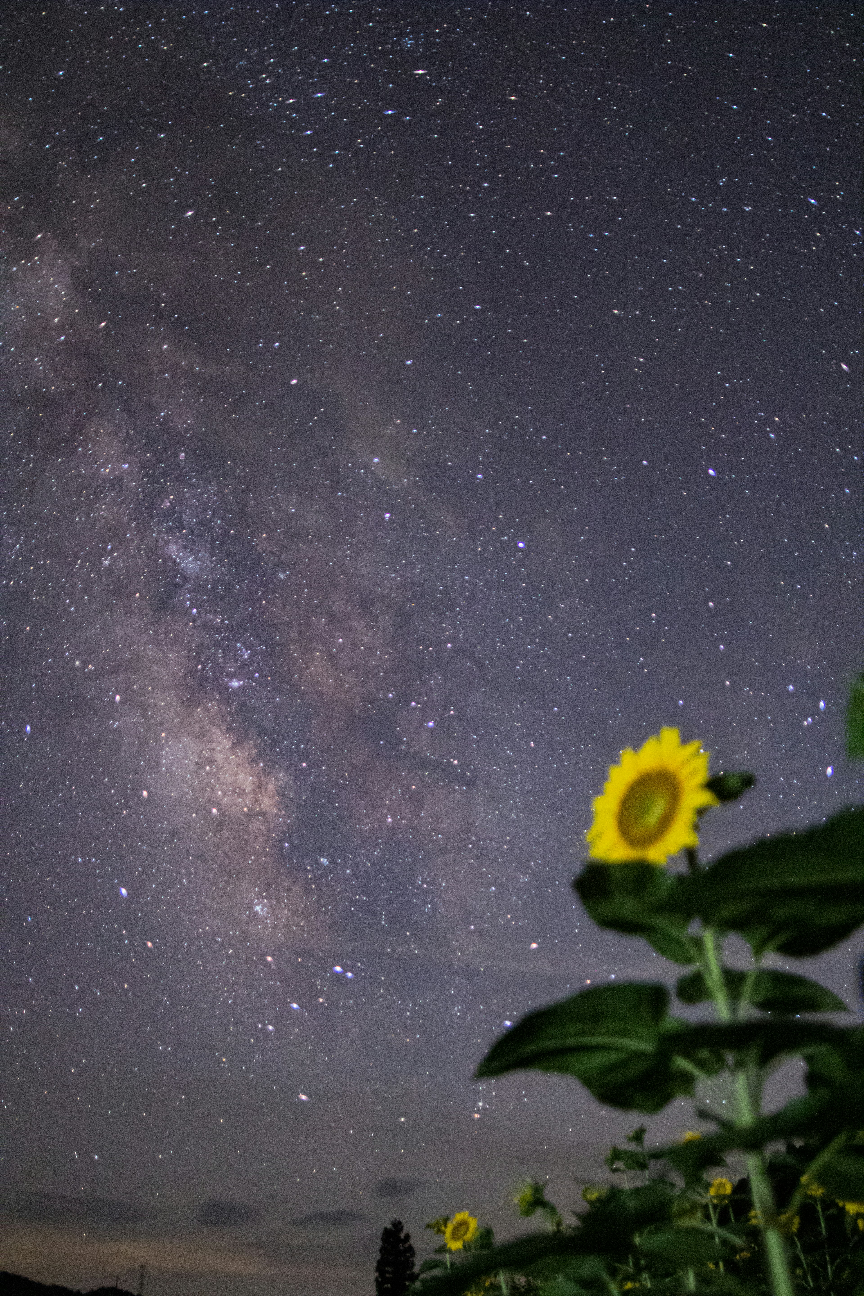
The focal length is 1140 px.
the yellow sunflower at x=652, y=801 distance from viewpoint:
136.5 cm
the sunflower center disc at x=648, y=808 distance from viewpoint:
136.5 cm
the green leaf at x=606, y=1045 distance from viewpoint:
122.2 cm
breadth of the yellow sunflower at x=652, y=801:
18.2 cm
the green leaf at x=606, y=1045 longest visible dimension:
23.1 cm
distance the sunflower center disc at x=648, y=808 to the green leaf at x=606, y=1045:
28.3 cm
